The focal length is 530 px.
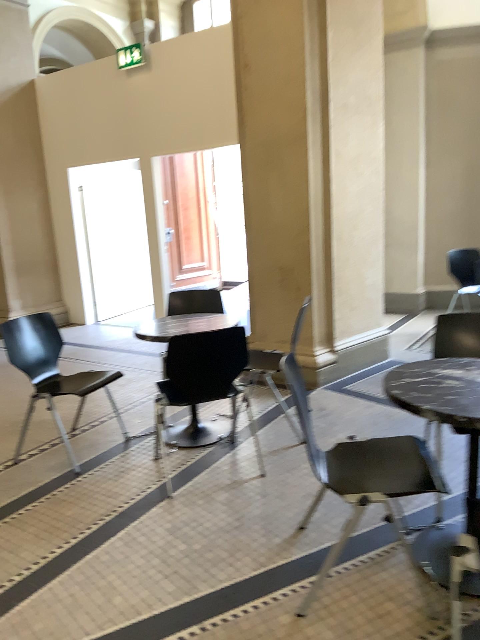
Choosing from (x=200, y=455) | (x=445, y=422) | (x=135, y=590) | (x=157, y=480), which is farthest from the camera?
(x=200, y=455)

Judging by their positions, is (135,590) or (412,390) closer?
(412,390)

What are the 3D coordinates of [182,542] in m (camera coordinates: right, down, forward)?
(-0.25, 0.95, 2.27)

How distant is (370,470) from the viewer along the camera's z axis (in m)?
1.89

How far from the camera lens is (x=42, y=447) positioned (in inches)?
130

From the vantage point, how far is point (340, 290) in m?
4.24

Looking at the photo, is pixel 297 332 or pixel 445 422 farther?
pixel 297 332

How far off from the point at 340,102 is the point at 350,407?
88.1 inches

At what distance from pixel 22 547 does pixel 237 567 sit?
0.97m

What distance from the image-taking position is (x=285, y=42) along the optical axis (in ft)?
12.4

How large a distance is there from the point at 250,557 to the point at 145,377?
2560mm

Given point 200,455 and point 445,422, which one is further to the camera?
point 200,455

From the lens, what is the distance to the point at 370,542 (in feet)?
7.19

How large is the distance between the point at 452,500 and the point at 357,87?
3.07m

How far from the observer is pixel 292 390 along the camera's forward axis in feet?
6.04

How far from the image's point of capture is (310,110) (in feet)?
12.5

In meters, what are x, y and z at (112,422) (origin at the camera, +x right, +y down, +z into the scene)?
(-0.87, 0.71, 3.61)

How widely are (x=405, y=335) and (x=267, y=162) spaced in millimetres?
2112

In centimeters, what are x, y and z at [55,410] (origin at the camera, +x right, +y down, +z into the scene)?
(-135, 67, 388)

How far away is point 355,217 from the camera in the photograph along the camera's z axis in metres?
4.24

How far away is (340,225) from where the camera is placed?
4.13 metres

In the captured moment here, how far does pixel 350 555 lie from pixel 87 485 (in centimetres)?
143

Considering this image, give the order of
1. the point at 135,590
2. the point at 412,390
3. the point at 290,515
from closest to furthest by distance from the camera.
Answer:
the point at 412,390
the point at 135,590
the point at 290,515
